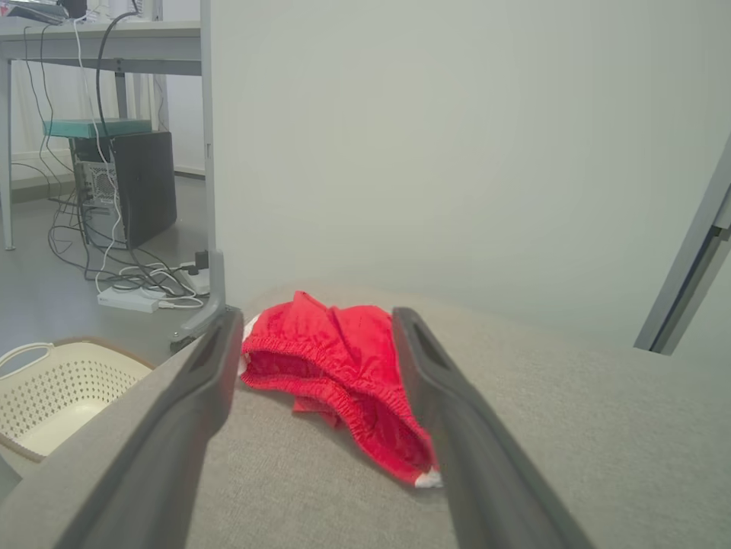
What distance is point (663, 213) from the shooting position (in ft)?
2.13

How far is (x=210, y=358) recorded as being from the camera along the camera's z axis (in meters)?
0.08

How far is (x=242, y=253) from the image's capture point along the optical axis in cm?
91.1

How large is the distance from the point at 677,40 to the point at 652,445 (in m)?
0.60

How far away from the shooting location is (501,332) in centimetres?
43.8

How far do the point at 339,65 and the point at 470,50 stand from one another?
23.1 cm

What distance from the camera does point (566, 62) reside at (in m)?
0.62

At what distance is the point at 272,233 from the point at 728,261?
2.775ft

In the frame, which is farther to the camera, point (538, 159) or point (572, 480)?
point (538, 159)

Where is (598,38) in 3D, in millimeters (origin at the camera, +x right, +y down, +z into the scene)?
(354, -359, 603)

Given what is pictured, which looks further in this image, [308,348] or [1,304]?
[1,304]

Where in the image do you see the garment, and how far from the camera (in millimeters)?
[334,374], 268 millimeters

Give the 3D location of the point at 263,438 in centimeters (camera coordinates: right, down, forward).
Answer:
(-7.2, 11.6, 25.4)

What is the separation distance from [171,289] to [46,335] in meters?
0.39

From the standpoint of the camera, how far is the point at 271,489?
22.0cm

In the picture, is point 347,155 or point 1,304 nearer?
point 347,155

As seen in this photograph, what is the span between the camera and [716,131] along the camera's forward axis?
600mm

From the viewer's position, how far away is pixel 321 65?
0.72 meters
